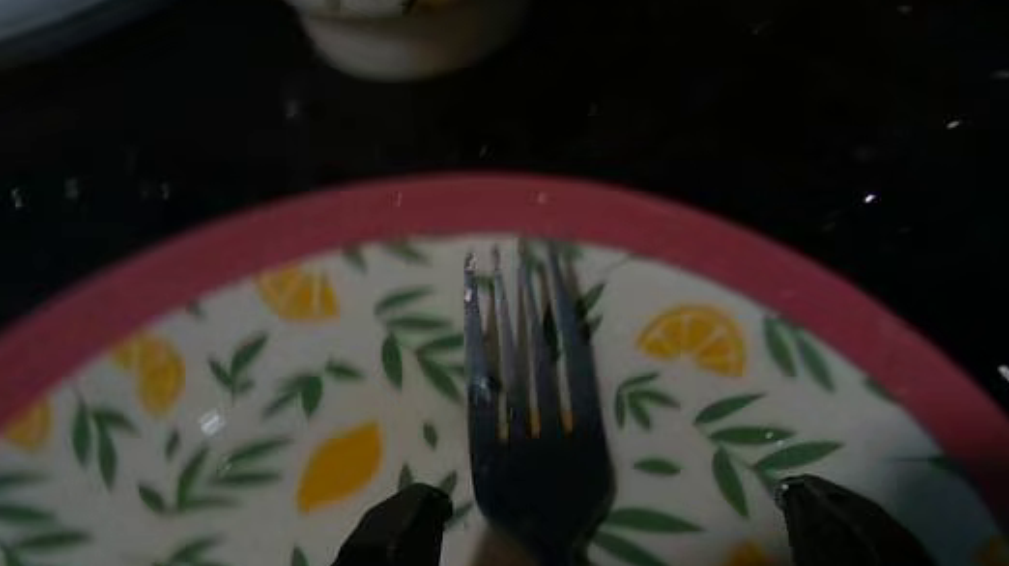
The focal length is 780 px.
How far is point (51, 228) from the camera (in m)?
0.20
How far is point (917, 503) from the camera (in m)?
0.13
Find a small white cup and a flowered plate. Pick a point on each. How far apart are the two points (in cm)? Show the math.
Small white cup: pixel (387, 10), depth ≈ 20.5 cm
Flowered plate: pixel (163, 454), depth ≈ 14.6 cm
Difference across the image ≈ 11.6 cm
Depth difference = 20.5 − 14.6 = 5.9 cm
Distance = √(difference across the image² + depth difference²) = √(11.6² + 5.9²) = 13.0 cm
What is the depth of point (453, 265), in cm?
16.4
